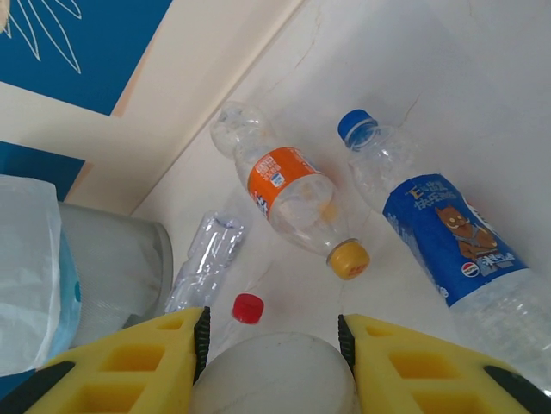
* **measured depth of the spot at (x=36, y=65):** 44 centimetres.
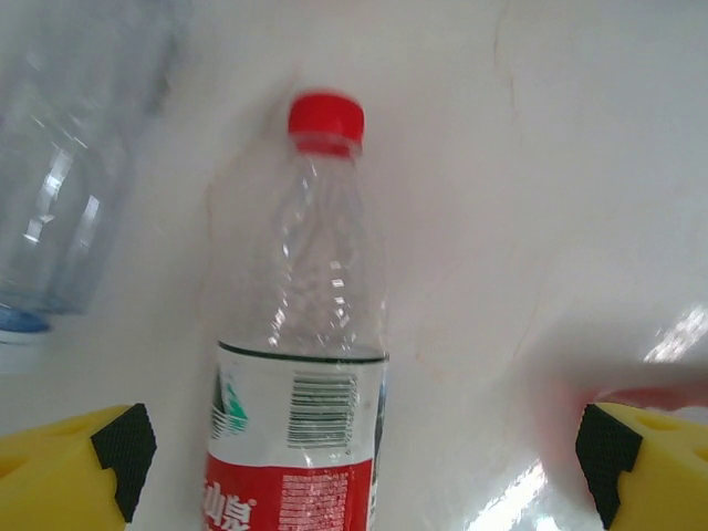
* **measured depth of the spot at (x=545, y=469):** 20 centimetres.
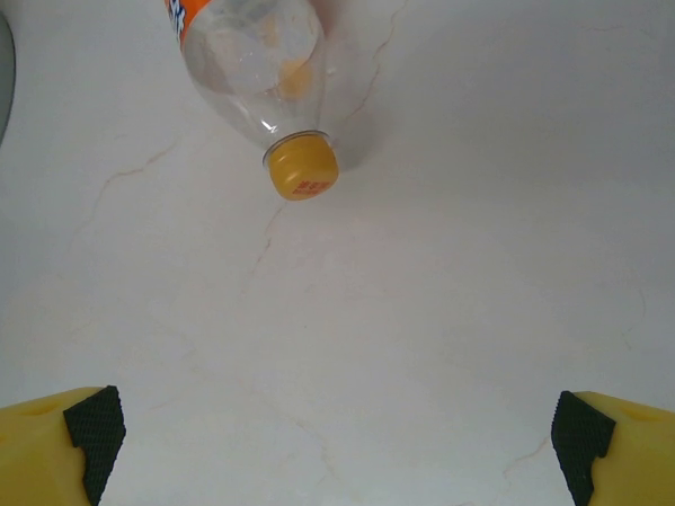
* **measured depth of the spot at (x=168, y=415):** 27 centimetres.
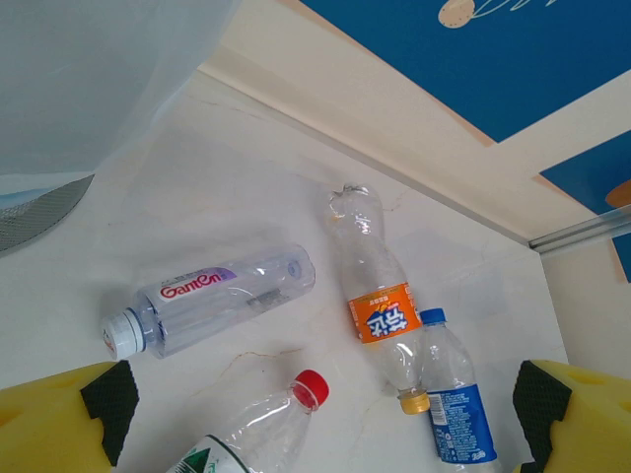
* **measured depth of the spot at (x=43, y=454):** 7 centimetres.
